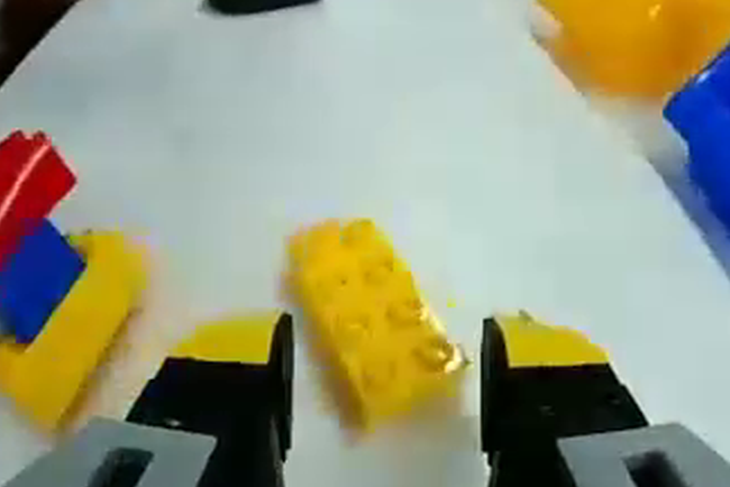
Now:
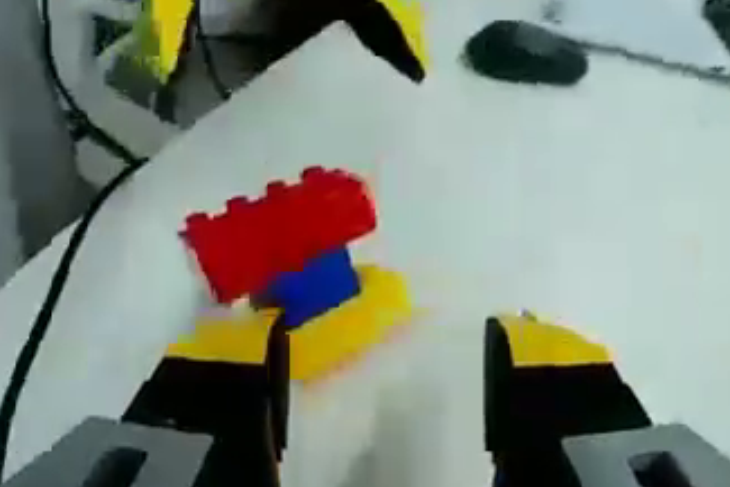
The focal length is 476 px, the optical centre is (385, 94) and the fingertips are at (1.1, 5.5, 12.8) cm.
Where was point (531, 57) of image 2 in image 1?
out of view
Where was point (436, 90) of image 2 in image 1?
[183, 40]
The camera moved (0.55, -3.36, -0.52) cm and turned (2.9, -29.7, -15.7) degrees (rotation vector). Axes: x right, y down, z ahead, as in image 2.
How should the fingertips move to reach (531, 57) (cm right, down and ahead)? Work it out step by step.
Same point in image 1: out of view, so can't triangulate
Depth by eye ~ 34.8 cm
Right of the camera ~ 11.0 cm
Down from the camera ~ -2.8 cm
Offset = (right, down, depth) - fingertips = (11.0, -2.8, 34.8) - (1.1, 5.5, 12.8) = (9.9, -8.3, 22.0) cm
Would closing now pinch that exact spot? no
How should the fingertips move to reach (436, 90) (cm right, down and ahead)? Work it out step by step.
Same point in image 1: (183, 40)
Lens distortion: too large to triangulate
Depth by eye ~ 33.8 cm
Right of the camera = (x - centre x) * depth / focal length = (436 - 385) * 33.8 / 476 = 3.6 cm
Down from the camera = (y - centre y) * depth / focal length = (90 - 94) * 33.8 / 476 = -0.3 cm
Offset = (right, down, depth) - fingertips = (3.6, -0.3, 33.8) - (1.1, 5.5, 12.8) = (2.5, -5.8, 21.0) cm
Would closing now pinch that exact spot? no
